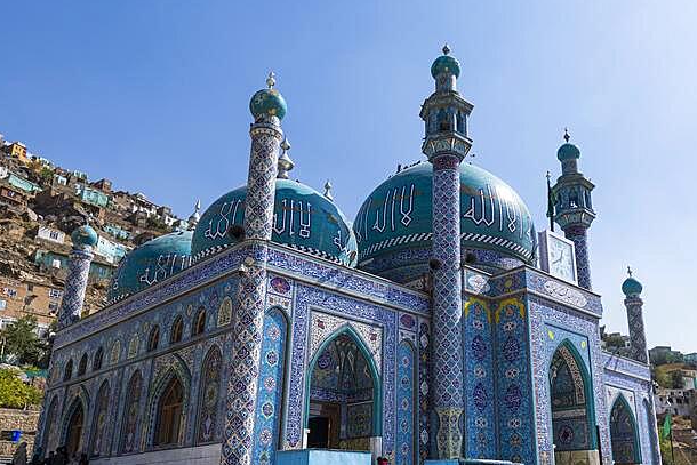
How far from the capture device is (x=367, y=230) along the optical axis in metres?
23.2

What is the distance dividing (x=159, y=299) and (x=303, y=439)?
252 inches

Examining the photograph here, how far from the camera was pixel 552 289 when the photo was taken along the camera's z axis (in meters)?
19.3

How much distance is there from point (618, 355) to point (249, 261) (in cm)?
1583

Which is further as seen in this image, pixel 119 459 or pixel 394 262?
pixel 394 262

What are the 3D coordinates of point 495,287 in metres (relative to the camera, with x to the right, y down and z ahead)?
(4.41, 1.65, 19.04)

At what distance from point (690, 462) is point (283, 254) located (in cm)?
5324

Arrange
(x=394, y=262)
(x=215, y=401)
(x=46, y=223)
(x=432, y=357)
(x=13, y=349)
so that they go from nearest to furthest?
(x=215, y=401) → (x=432, y=357) → (x=394, y=262) → (x=13, y=349) → (x=46, y=223)

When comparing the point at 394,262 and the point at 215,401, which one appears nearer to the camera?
the point at 215,401

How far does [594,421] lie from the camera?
18.5 m

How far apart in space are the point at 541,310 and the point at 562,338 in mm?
1311

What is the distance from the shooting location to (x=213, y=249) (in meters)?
20.1

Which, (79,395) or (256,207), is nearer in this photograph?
(256,207)

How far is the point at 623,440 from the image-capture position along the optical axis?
74.8ft

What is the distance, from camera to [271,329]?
14.9m

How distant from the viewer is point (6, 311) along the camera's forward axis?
57.0 m

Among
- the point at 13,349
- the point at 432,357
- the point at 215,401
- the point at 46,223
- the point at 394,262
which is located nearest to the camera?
the point at 215,401

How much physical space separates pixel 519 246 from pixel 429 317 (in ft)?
19.7

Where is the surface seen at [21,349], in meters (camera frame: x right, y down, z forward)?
(-25.63, 9.34, 53.58)

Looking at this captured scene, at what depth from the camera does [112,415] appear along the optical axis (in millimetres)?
19060

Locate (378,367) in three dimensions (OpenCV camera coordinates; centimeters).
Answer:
(80, 349, 1653)

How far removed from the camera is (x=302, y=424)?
14.4 m

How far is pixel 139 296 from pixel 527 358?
1126 cm
